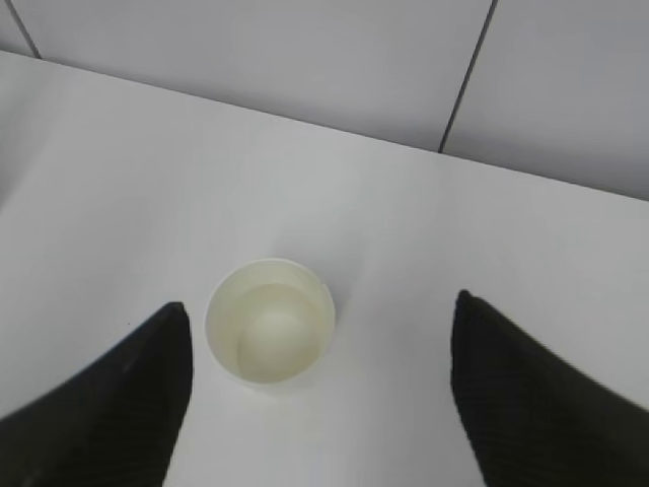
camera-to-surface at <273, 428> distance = 334 millimetres
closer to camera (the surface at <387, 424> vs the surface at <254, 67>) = The surface at <387, 424>
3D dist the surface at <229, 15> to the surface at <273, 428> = 311 millimetres
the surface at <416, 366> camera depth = 355 millimetres
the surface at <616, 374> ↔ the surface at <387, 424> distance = 166 millimetres
